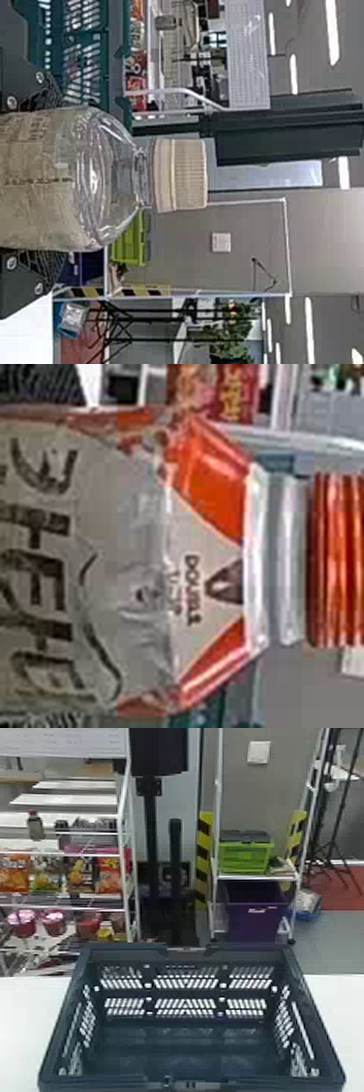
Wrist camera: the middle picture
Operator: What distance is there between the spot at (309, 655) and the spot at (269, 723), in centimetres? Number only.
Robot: 30.0
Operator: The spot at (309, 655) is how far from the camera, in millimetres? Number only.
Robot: 2378
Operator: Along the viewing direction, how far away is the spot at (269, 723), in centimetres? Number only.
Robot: 244.5
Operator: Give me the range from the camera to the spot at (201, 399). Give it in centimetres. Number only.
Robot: 154.7
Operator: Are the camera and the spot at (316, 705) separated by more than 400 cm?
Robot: No.
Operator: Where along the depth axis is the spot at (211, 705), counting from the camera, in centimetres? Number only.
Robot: 63.9
